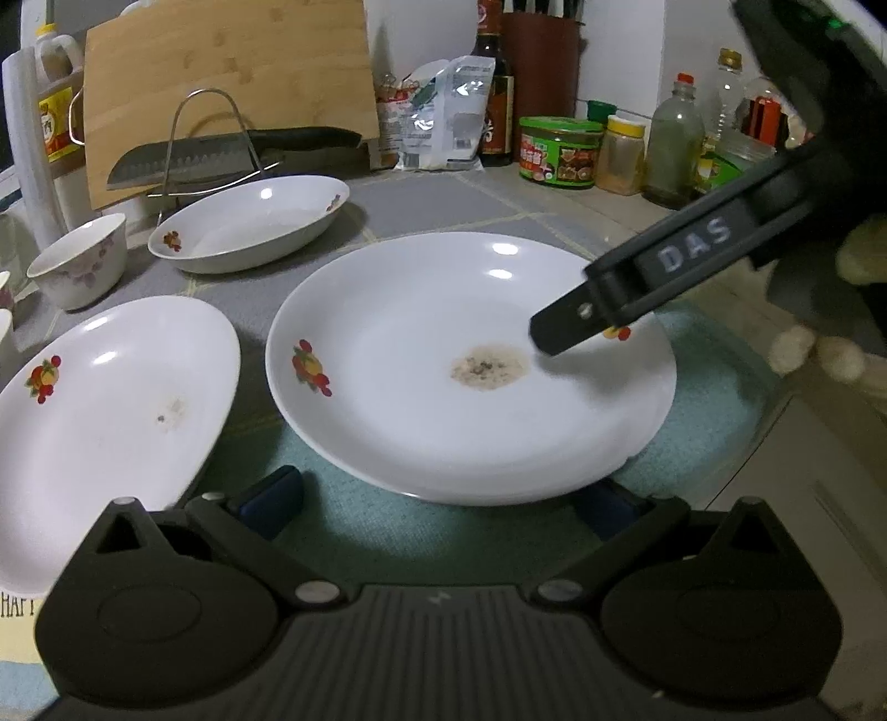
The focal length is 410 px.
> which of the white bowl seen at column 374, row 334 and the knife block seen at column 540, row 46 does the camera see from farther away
knife block
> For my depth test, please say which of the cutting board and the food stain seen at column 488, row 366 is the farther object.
cutting board
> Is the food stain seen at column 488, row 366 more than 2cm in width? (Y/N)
Y
